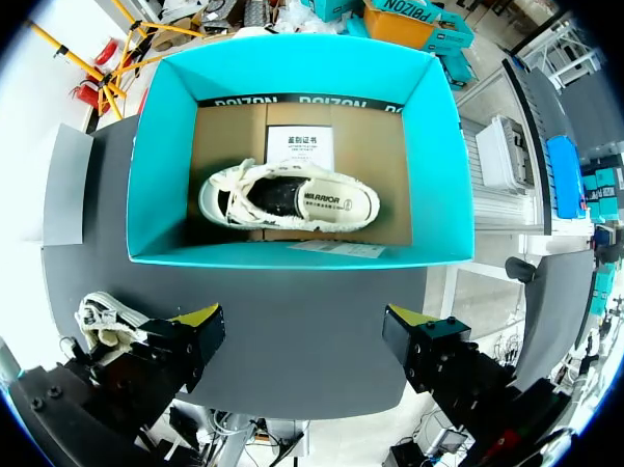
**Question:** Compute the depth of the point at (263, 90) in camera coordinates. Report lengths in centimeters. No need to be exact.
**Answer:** 30

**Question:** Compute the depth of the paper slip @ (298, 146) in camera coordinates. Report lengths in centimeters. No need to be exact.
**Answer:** 34

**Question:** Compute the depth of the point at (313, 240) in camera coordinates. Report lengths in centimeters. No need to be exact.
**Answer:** 35

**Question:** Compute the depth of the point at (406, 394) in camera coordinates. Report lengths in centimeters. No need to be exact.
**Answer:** 112

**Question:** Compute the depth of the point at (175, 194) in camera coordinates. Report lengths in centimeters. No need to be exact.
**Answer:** 29

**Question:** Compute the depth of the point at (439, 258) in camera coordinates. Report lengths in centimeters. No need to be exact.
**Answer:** 22

